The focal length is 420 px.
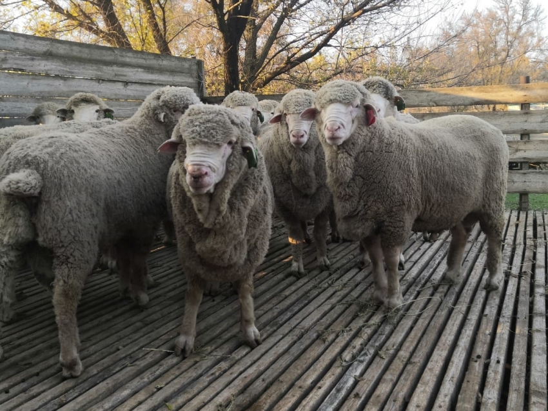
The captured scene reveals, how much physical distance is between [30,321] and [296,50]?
24.8 feet

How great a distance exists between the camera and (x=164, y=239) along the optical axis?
5.78 metres

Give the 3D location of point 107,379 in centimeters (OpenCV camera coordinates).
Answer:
(-105, 109, 266)

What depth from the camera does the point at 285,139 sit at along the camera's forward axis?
4.34m

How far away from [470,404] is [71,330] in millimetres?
2426

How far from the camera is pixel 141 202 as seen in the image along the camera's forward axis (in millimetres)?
3400

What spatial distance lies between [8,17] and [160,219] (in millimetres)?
7137

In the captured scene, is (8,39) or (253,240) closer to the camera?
(253,240)

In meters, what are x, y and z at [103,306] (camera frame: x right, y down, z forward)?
(-1.52, 0.90, 3.77)

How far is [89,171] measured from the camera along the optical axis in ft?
9.53

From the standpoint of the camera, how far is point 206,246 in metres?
2.82

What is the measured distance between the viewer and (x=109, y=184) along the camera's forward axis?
307 centimetres

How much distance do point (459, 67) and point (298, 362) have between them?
11780 mm

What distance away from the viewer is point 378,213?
334 centimetres

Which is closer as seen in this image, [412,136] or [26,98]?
[412,136]

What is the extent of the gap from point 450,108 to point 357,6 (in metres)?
5.85

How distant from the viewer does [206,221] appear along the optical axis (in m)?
2.73

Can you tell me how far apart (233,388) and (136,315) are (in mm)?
1416

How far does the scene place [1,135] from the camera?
3.71 m

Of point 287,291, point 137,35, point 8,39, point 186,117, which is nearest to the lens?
point 186,117

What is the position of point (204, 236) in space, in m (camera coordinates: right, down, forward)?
(-0.47, 0.21, 2.84)

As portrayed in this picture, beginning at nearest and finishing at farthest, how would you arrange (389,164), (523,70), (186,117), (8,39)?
(186,117) < (389,164) < (8,39) < (523,70)

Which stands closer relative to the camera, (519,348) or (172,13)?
(519,348)
